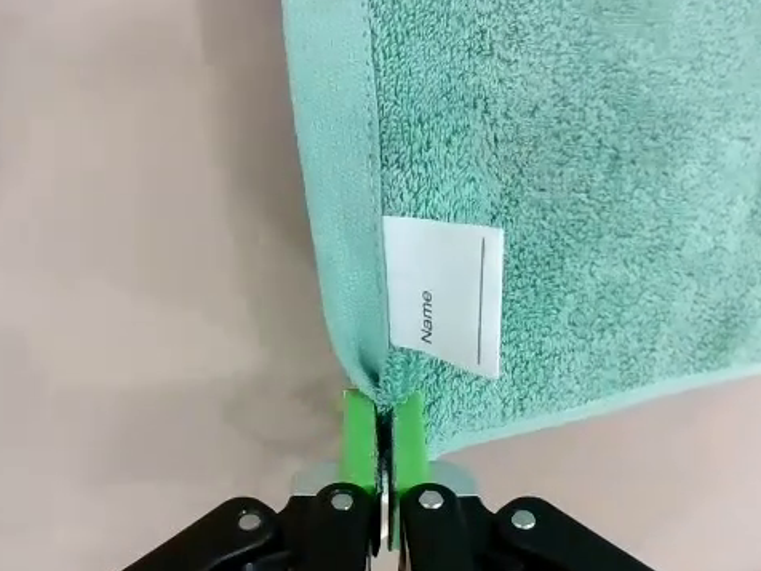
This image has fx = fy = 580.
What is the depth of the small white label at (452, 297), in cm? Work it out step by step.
Real size: about 2.7 cm
Edge pixels: (389, 295), (501, 299)
Size in the image = sqrt((501 - 389)^2 + (299 - 295)^2) = 112 px
Depth = focal length * real size / size in the image = 580 * 2.7 / 112 = 14.0 cm
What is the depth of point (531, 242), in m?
0.154
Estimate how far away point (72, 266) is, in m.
0.153
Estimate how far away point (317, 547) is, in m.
0.091
